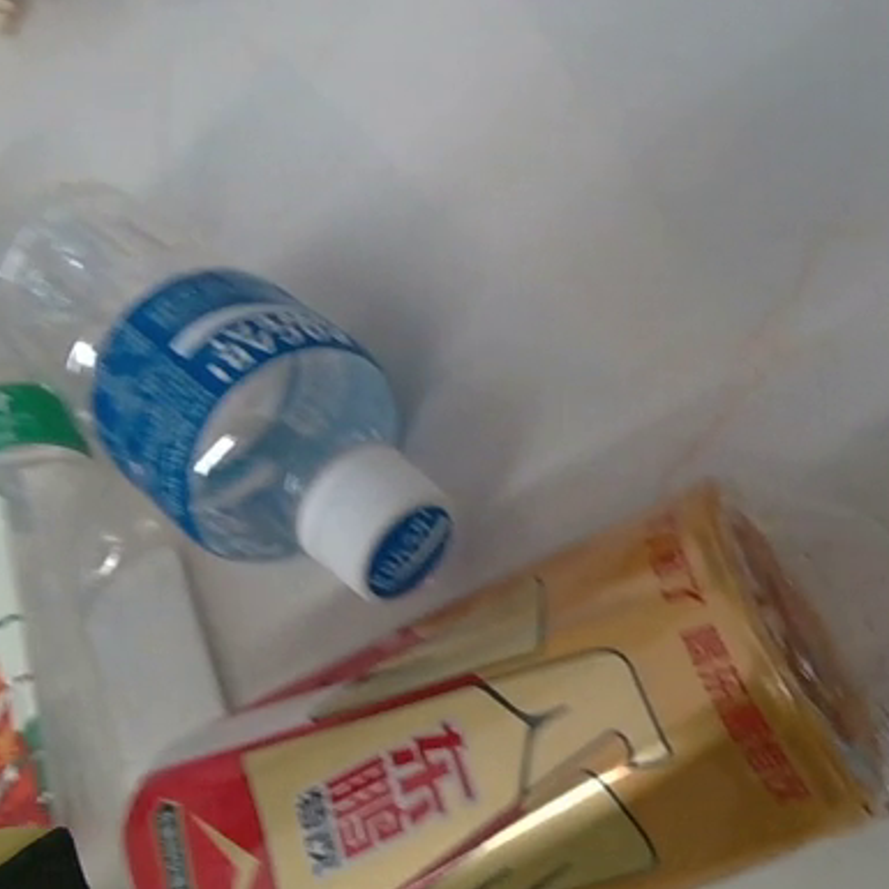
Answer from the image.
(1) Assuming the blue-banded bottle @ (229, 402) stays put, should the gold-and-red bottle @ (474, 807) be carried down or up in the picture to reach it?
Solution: up
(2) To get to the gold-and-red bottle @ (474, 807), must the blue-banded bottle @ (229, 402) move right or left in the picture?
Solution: right
